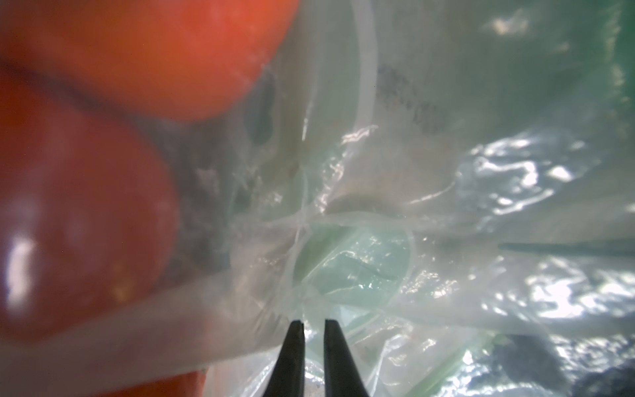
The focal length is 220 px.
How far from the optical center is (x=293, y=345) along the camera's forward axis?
7.8cm

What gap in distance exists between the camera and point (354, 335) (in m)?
0.156

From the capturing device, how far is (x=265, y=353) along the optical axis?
0.141 metres

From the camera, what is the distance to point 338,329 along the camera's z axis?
8.6 centimetres

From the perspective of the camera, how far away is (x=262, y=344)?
132 mm

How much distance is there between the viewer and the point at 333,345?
0.255 feet
